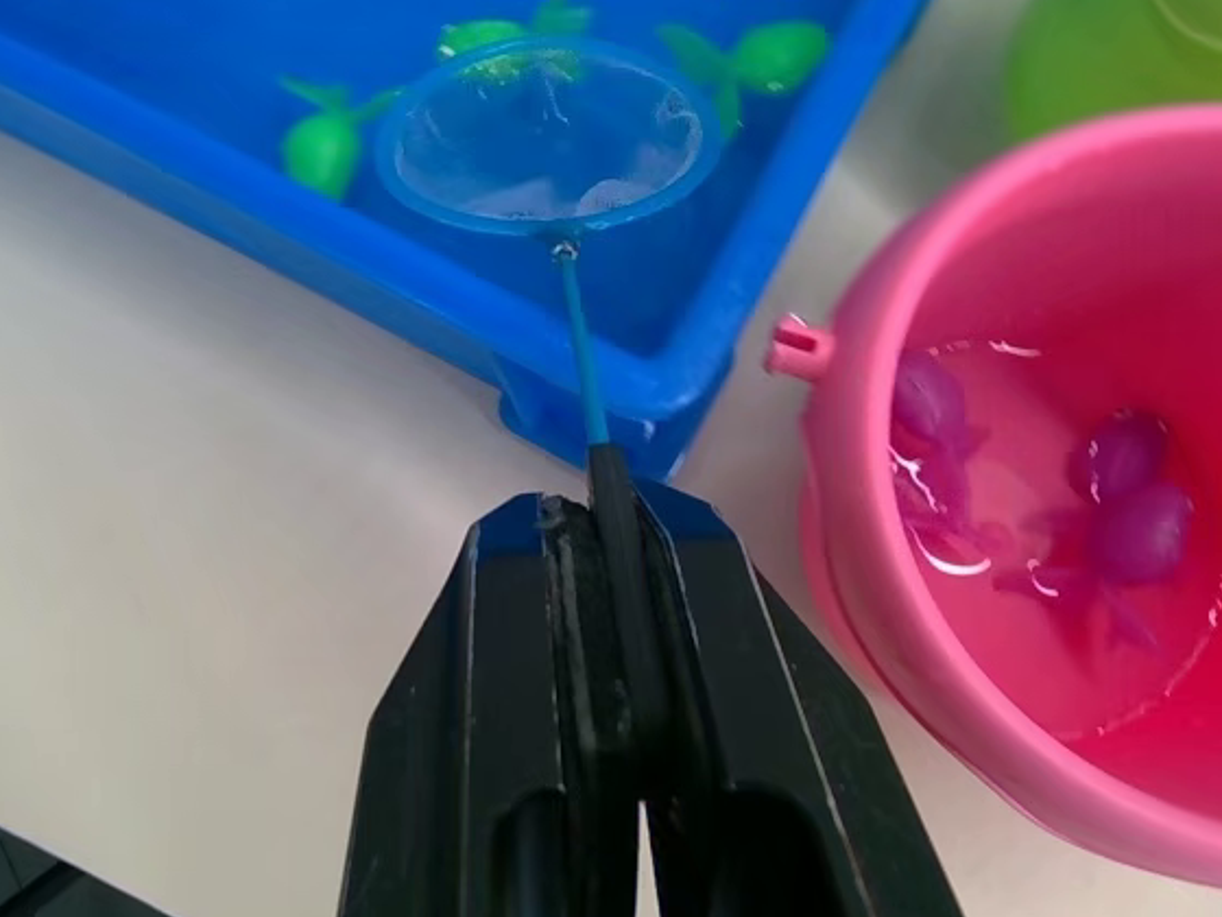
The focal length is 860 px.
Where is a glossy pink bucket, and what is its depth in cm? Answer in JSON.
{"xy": [1070, 804], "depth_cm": 11.3}
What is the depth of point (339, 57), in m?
0.247
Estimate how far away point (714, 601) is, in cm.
6.7
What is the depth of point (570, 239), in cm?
17.8
